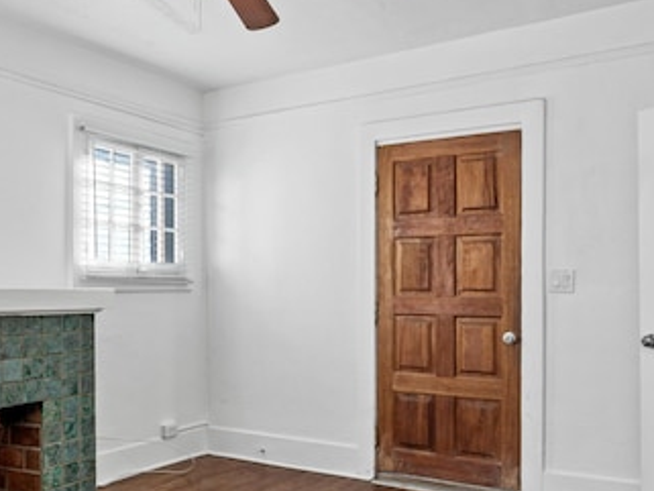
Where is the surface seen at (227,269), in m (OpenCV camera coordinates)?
(-0.71, 0.18, 4.91)

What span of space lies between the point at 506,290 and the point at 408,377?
796 millimetres

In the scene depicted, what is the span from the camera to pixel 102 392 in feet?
13.4

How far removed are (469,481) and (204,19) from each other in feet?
9.67

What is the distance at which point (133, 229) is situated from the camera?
4416 millimetres

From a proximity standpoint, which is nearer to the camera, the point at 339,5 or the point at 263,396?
the point at 339,5

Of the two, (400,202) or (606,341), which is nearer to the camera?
(606,341)

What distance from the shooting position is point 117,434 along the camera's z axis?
4.13 m

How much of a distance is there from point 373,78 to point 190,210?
5.02 feet

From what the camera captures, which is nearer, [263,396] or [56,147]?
[56,147]

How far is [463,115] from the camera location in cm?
415

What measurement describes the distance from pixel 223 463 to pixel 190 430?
335 millimetres

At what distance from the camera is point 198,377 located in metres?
4.83

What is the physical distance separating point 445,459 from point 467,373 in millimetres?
530

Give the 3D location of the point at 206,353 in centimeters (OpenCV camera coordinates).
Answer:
(-87, 78, 492)

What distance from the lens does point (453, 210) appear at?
13.7 ft

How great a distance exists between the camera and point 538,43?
3.96 meters

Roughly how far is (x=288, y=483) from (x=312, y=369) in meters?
0.76

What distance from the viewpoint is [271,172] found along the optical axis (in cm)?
477

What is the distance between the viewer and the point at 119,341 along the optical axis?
421 cm

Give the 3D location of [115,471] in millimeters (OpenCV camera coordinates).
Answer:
(-1289, 1376, 4077)
